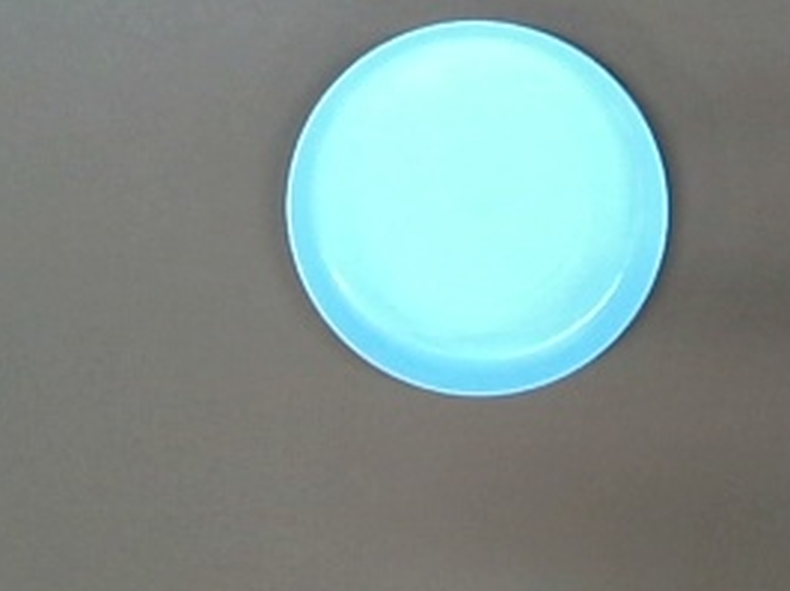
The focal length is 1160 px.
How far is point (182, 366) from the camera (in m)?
0.60
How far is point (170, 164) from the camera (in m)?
0.58
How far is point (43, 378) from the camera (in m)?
0.60
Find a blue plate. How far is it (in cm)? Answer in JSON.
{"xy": [479, 176], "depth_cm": 57.3}
